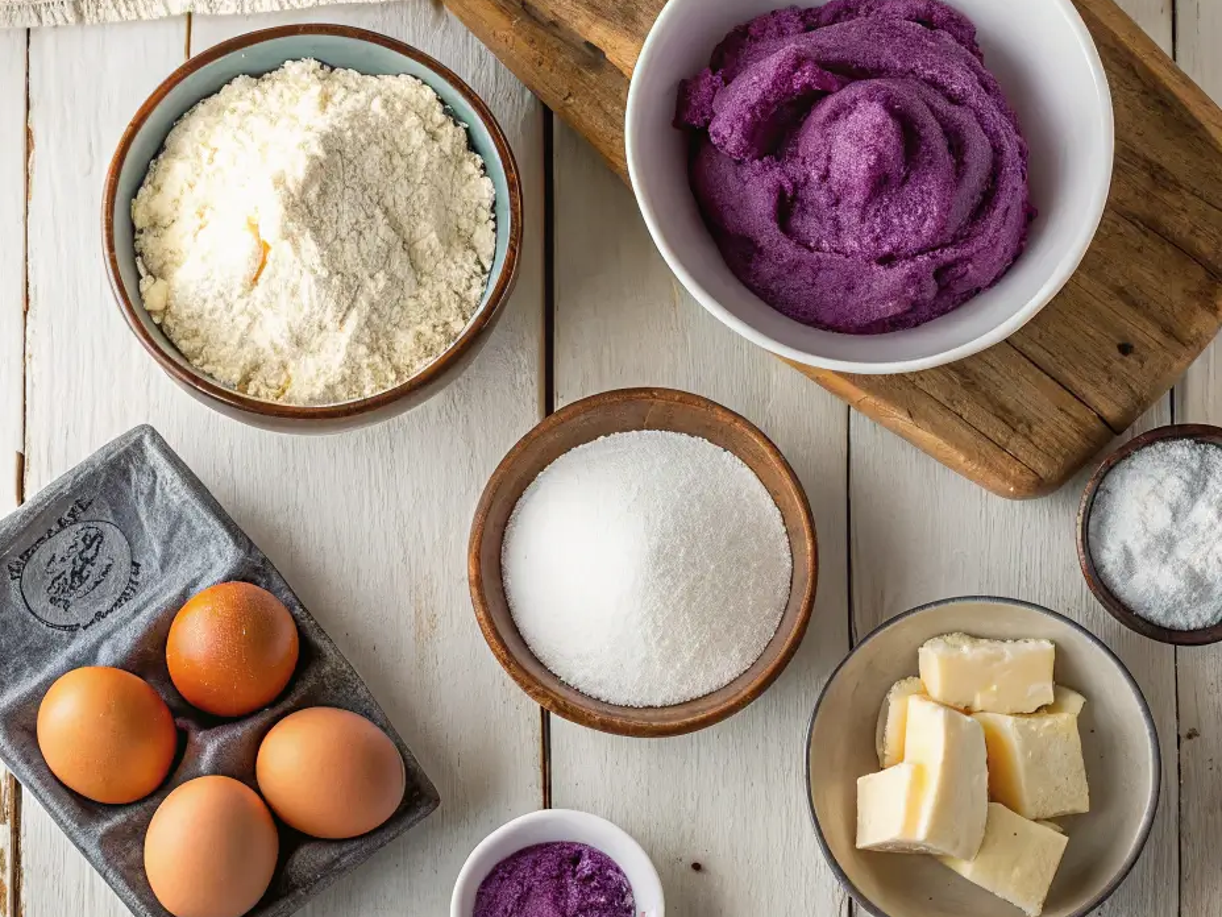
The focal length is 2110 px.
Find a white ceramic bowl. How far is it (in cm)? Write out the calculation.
Pixel: (1010, 52)
Edge pixels: (639, 59), (1112, 156)
Size in pixels = sqrt((1112 - 639)**2 + (156 - 59)**2) = 483 px
Actual size ~ 16.0 cm
Depth = focal length * actual size / size in pixels = 2110 * 16.0 / 483 = 69.9 cm
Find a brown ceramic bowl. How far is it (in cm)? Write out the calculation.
Pixel: (261, 63)
Edge pixels: (171, 75), (464, 366)
Size in pixels = sqrt((464 - 171)**2 + (366 - 75)**2) = 413 px
Actual size ~ 14.2 cm
Depth = focal length * actual size / size in pixels = 2110 * 14.2 / 413 = 72.5 cm
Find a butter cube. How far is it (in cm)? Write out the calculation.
Pixel: (948, 775)
Edge pixels: (935, 702), (965, 861)
Size in pixels = sqrt((965 - 935)**2 + (861 - 702)**2) = 162 px
Actual size ~ 5.4 cm
Depth = focal length * actual size / size in pixels = 2110 * 5.4 / 162 = 70.3 cm
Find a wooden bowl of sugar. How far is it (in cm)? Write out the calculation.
Pixel: (595, 428)
Edge pixels: (590, 726), (681, 391)
Size in pixels = sqrt((681 - 590)**2 + (726 - 391)**2) = 347 px
Actual size ~ 12.2 cm
Depth = focal length * actual size / size in pixels = 2110 * 12.2 / 347 = 74.2 cm
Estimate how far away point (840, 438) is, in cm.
78.0
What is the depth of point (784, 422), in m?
0.782
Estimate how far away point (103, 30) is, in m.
0.789
